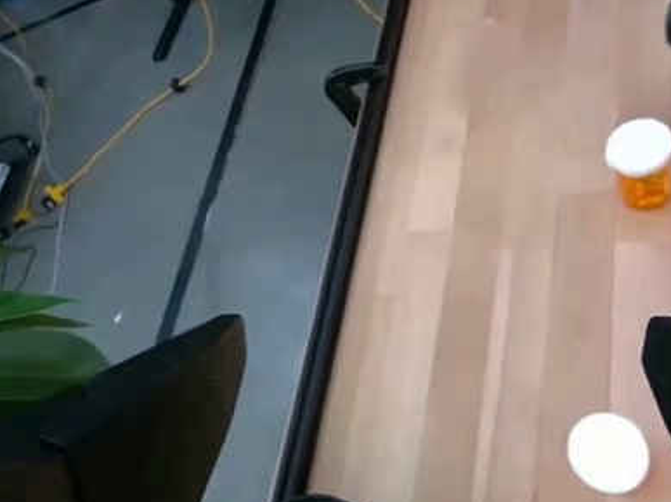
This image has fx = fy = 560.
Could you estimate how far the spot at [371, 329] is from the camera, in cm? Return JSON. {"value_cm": 51.6}
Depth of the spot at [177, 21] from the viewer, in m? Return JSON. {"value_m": 2.960}
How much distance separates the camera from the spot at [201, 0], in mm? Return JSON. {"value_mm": 2924}
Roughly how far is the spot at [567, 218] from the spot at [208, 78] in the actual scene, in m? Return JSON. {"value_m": 2.340}
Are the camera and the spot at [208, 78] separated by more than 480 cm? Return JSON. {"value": false}
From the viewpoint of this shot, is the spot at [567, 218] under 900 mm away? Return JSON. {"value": true}
